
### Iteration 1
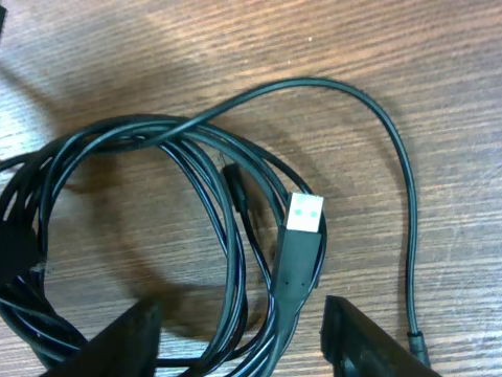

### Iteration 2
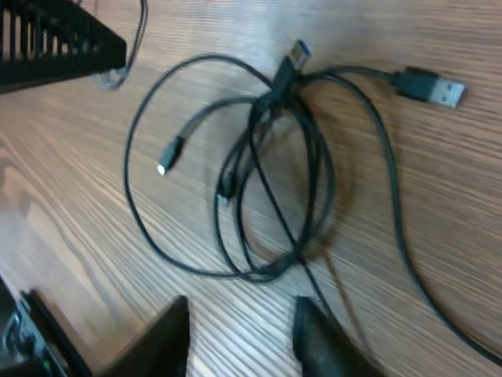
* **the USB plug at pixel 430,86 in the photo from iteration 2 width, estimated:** 16 millimetres
